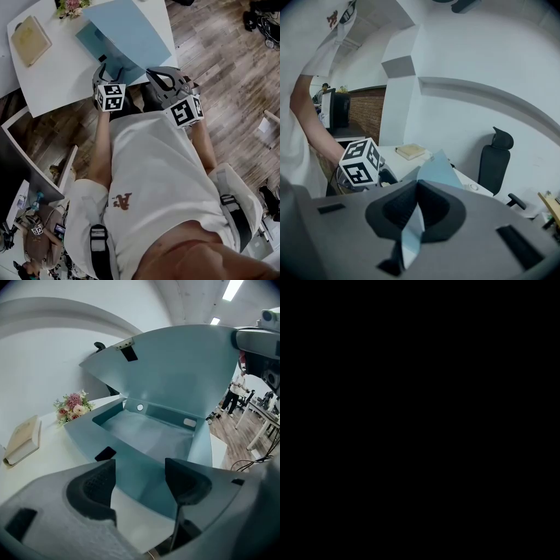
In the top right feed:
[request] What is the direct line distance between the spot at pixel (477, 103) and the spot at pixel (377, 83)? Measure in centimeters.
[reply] Around 133.7 centimeters, point to point.
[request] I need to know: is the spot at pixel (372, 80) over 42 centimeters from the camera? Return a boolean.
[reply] true
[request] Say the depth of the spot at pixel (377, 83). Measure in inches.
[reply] It's 38.9 inches away.
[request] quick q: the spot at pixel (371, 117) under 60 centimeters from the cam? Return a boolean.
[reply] false
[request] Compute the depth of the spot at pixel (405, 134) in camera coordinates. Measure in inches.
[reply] That's 34.3 inches.
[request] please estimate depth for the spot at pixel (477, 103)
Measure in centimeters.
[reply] Somewhere near 69.0 centimeters.
